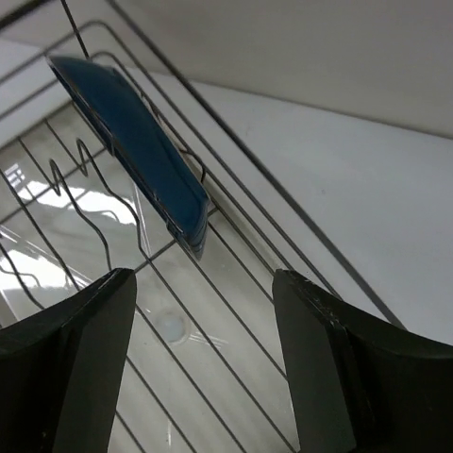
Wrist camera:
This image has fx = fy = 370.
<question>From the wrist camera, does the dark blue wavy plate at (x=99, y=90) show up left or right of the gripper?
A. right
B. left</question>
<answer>B</answer>
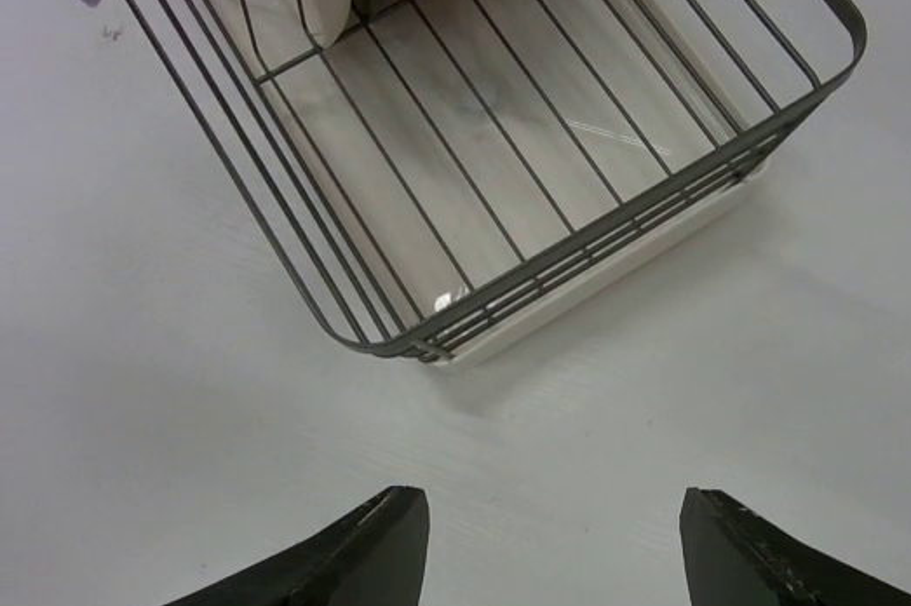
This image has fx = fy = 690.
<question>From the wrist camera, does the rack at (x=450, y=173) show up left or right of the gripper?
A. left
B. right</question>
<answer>A</answer>
